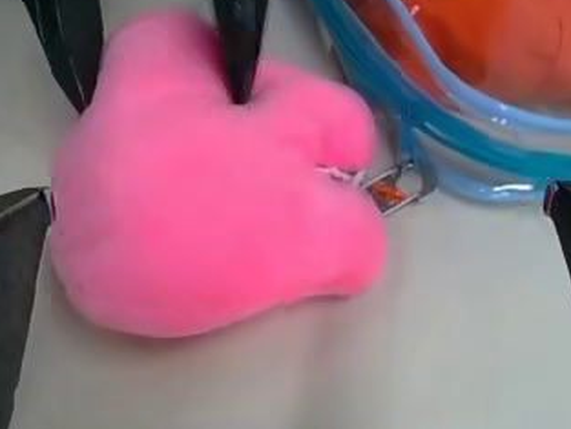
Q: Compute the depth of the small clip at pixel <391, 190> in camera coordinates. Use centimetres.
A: 21.6 centimetres
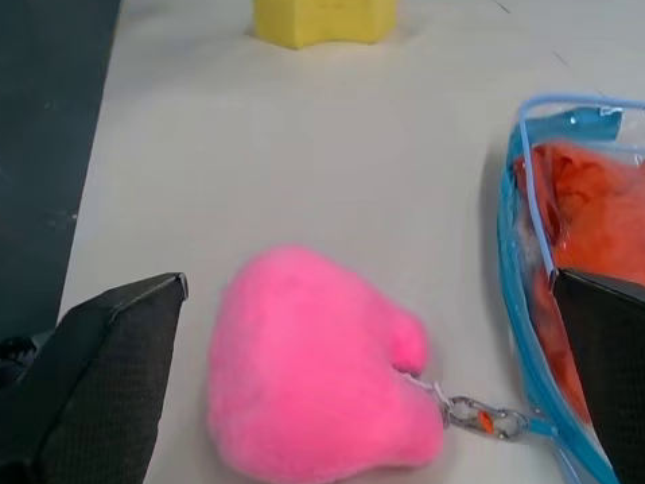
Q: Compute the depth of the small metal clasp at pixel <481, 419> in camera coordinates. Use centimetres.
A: 20.5 centimetres
